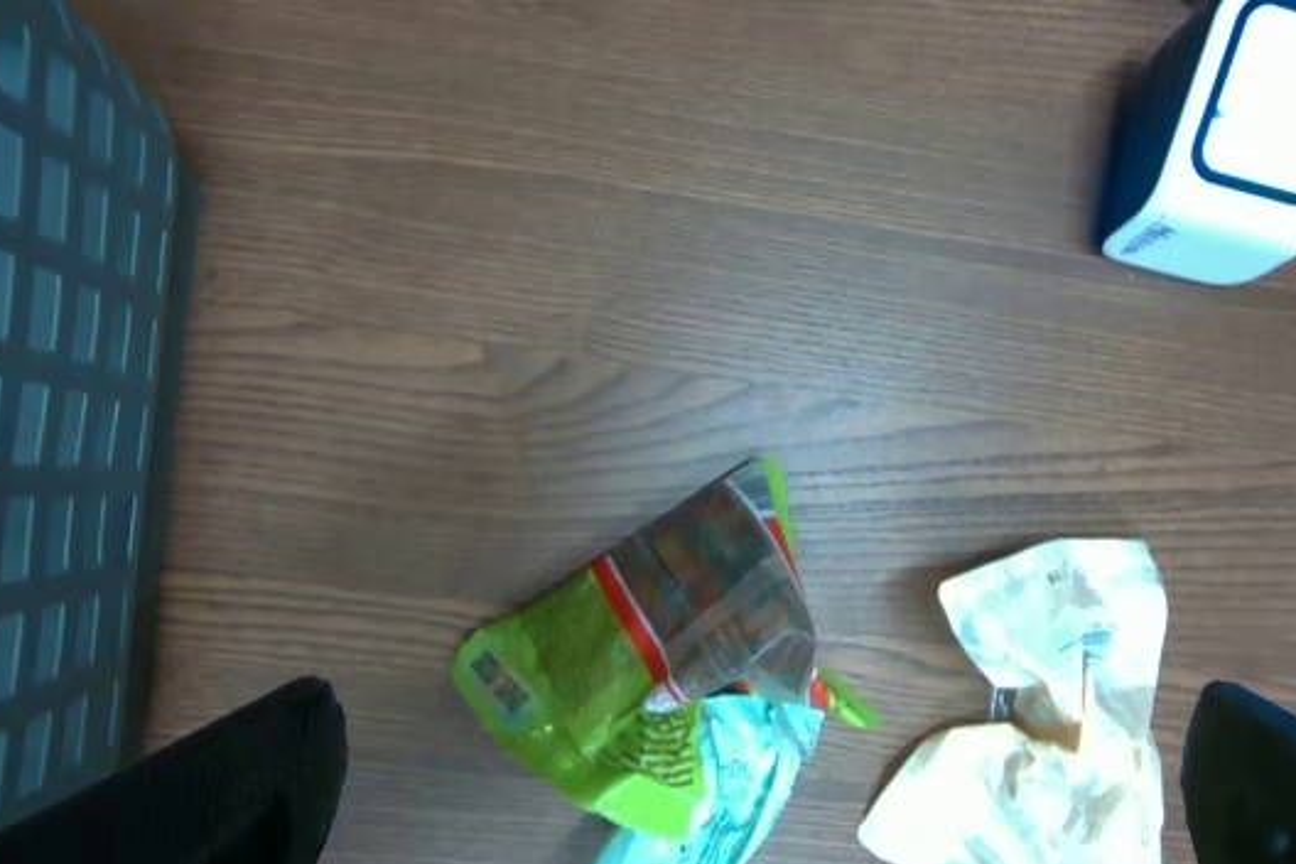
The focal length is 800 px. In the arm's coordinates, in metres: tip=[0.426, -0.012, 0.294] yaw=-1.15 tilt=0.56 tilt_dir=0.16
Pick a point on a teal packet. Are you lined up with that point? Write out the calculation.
Teal packet: at (757, 735)
Going straight down, the gripper lands at: (653, 569)
Error right in the image: about 0.045 m
Error up in the image: about -0.069 m
Image right, in the arm's axes = (cos(yaw), sin(yaw)) = (cos(-1.15), sin(-1.15)) = (0.408, -0.913)
Image up, in the arm's axes = (-sin(yaw), cos(yaw)) = (0.913, 0.408)
Move = error right * image right + error up * image up = 0.045 * (0.408, -0.913) + (-0.069) * (0.913, 0.408) = (-0.045, -0.069) m
Goal = tip + move = (0.426, -0.012) + (-0.045, -0.069) = (0.381, -0.081) m
Distance to move = sqrt((-0.045)^2 + (-0.069)^2) = 0.082 m
Lined up (within 0.02 m)? 0.082 >= 0.02, so no
